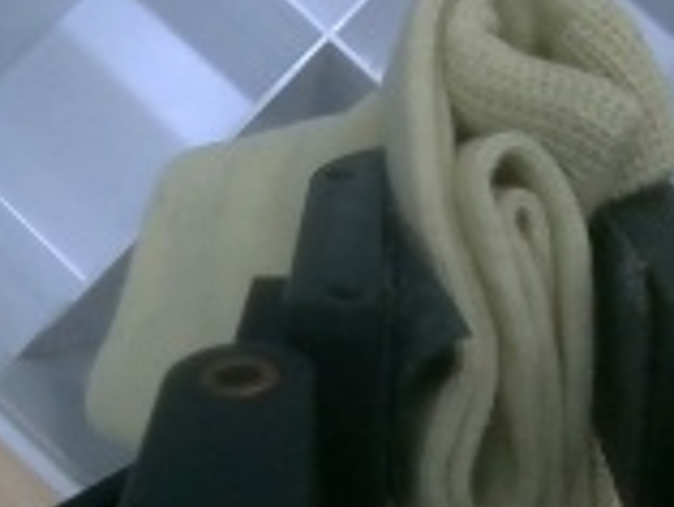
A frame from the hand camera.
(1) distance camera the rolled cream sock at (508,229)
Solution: 8.7 cm
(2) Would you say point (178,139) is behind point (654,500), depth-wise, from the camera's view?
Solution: yep
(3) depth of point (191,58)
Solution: 21.9 cm
